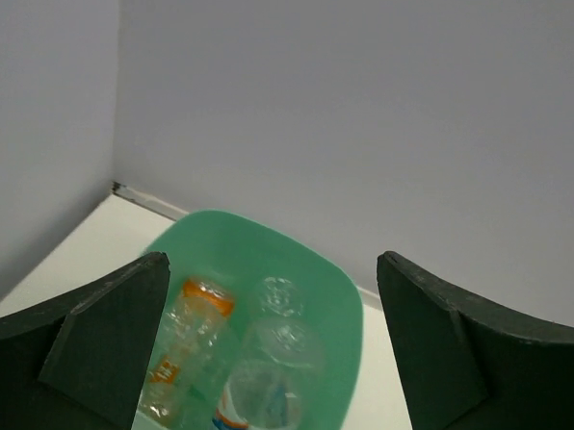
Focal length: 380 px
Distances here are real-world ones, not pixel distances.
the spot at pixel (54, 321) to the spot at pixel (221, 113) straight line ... 56 cm
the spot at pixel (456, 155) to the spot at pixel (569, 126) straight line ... 14 cm
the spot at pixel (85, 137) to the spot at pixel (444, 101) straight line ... 54 cm
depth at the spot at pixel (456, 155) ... 55 cm
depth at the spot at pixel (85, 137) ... 59 cm
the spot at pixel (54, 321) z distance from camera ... 8 cm
